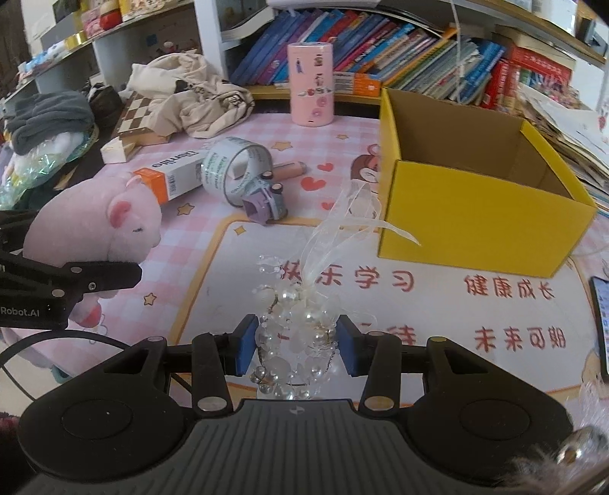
Point (124, 126) — depth?
Answer: 19.8 inches.
Estimate how far from the lens point (56, 202) is.
Answer: 4.9 inches.
Depth check: is point (446, 395) in front of point (443, 73) from the camera's point of view? (Y/N)
Answer: Y.
Give me the range from the camera to point (361, 18).
Answer: 17.4 inches.
Distance from camera to point (330, 127): does it exceed 13 inches? (Y/N)
Answer: Y.
